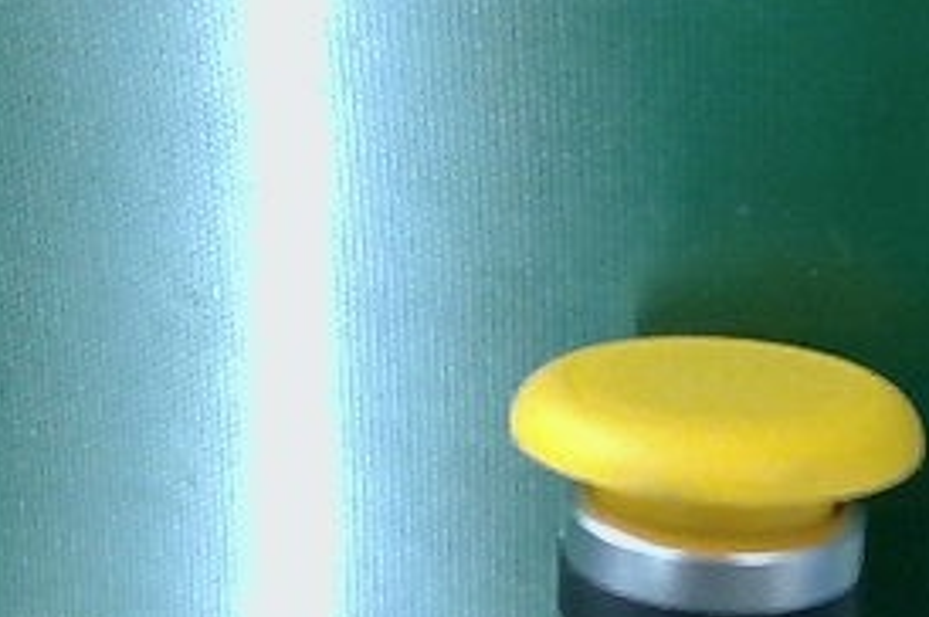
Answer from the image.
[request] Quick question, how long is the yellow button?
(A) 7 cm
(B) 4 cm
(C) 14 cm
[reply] (B)
